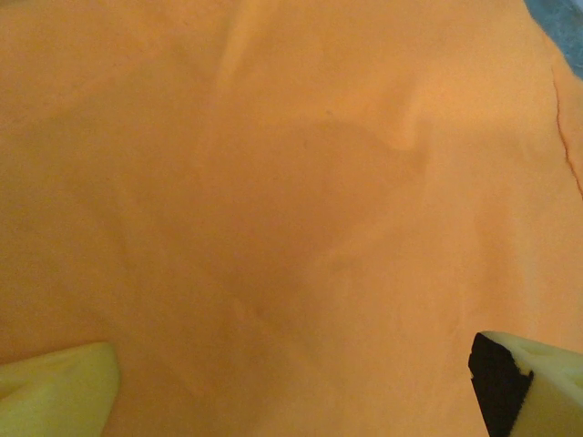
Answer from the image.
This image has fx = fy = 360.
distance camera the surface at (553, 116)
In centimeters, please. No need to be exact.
22 cm from the camera.
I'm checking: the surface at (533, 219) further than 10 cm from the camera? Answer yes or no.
Yes.
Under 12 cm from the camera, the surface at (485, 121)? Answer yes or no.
No.
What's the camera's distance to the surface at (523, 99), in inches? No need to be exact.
Estimated at 8 in.
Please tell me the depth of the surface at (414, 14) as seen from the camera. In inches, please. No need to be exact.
The depth is 6 in.
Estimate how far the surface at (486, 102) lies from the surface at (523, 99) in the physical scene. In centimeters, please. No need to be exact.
It comes to 4 cm.
